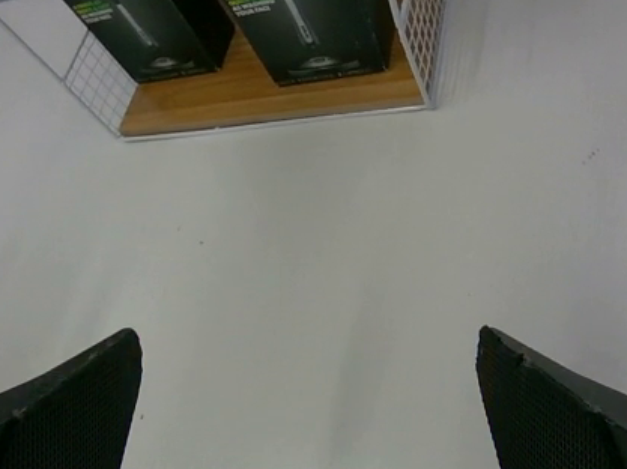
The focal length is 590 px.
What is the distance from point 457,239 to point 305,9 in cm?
19.1

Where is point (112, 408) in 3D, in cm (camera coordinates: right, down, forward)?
(-4.4, 3.8, 12.7)

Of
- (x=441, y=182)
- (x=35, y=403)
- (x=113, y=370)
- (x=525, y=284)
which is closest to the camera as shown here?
(x=35, y=403)

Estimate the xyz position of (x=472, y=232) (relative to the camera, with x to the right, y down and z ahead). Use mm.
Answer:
(101, -1, 372)

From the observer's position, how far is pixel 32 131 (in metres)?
0.630

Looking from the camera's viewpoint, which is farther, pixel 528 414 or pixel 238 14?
pixel 238 14

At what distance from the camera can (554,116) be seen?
391 millimetres

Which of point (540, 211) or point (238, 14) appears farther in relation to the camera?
point (238, 14)

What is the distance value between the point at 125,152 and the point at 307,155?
0.634ft

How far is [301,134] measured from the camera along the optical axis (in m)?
0.472

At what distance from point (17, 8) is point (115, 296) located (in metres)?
0.537

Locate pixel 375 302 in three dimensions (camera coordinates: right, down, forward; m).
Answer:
(0.039, 0.044, 0.374)

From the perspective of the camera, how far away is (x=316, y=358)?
371 mm

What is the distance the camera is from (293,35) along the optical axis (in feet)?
1.435

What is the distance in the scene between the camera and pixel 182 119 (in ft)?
1.705

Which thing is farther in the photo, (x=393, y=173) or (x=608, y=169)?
(x=393, y=173)

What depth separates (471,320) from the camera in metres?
0.344

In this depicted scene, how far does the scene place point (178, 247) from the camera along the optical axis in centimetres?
46.4

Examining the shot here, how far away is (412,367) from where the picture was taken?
34.3 cm

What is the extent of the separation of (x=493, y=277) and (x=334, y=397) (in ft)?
0.395

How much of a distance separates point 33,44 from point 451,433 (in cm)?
67.8

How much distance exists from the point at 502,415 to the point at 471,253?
24.4 cm

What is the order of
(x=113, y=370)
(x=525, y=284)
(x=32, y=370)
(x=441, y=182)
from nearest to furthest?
(x=113, y=370) < (x=525, y=284) < (x=441, y=182) < (x=32, y=370)
